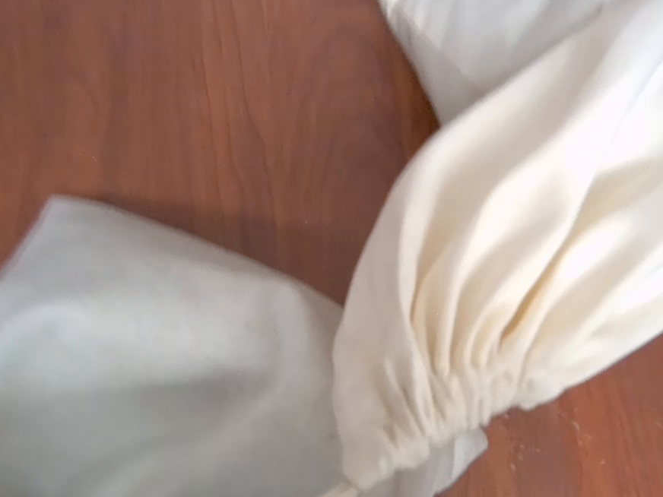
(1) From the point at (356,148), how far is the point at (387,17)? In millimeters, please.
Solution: 76
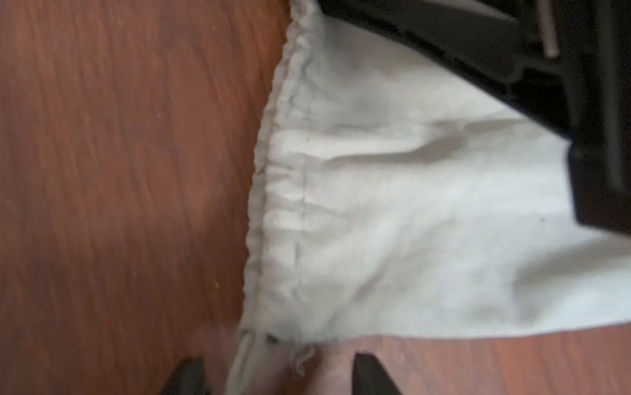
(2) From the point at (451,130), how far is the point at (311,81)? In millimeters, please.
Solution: 47
